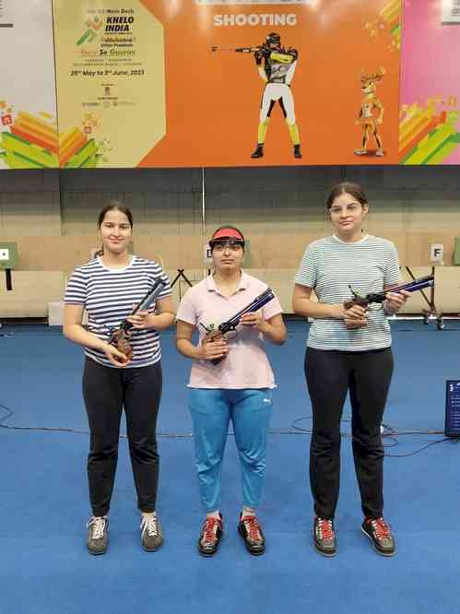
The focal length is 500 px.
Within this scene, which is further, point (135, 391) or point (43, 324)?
point (43, 324)

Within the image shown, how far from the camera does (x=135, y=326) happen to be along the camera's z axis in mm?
2082

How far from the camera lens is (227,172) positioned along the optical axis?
8445 mm

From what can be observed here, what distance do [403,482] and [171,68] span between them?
6.35 meters

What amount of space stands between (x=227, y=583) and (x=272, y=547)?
1.03 feet

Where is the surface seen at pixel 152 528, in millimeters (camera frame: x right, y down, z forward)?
(-356, 1021, 2324)

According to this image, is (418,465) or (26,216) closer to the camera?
(418,465)

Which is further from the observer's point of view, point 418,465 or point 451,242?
point 451,242

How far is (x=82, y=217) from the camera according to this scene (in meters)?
8.51

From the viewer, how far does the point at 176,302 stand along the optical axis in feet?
26.6

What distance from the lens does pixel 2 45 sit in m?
7.01

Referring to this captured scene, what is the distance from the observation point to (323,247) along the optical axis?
2207 mm

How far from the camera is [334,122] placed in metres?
7.30

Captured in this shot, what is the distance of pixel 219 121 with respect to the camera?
287 inches

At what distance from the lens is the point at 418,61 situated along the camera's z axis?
7.19 m

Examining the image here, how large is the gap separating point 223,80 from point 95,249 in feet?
10.7

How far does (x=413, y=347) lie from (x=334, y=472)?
450 cm

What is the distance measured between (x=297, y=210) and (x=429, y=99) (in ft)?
8.37

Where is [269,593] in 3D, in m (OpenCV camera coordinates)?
(0.16, 1.13, 2.00)

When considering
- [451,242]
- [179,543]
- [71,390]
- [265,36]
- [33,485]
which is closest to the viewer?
[179,543]

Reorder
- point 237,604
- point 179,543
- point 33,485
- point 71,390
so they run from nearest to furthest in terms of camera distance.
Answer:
point 237,604
point 179,543
point 33,485
point 71,390

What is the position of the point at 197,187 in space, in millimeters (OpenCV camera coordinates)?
(-541, -2000, 8461)

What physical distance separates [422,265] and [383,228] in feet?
2.95
